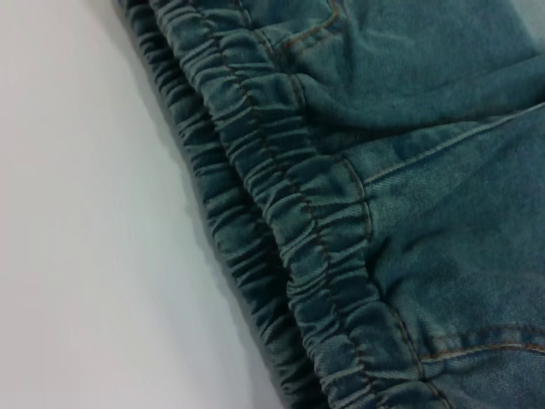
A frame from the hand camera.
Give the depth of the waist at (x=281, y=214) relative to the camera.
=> approx. 7.6 inches
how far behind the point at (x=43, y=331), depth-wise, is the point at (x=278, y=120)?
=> approx. 1.6 inches
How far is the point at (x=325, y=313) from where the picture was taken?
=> approx. 7.4 inches
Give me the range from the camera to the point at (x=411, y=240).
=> approx. 8.8 inches
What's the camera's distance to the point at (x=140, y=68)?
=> approx. 8.4 inches
